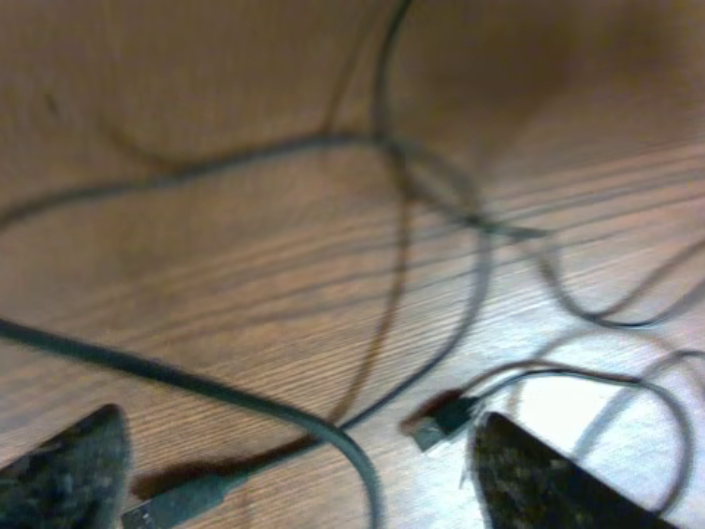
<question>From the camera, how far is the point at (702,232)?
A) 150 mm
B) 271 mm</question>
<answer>B</answer>
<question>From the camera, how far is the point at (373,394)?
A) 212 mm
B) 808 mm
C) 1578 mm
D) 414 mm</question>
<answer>A</answer>
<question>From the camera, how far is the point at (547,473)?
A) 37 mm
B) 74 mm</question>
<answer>B</answer>
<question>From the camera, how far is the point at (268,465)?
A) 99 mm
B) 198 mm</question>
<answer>B</answer>
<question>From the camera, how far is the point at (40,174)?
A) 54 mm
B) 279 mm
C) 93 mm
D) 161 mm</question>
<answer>D</answer>
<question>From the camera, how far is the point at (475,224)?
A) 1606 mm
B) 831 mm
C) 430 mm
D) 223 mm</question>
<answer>D</answer>
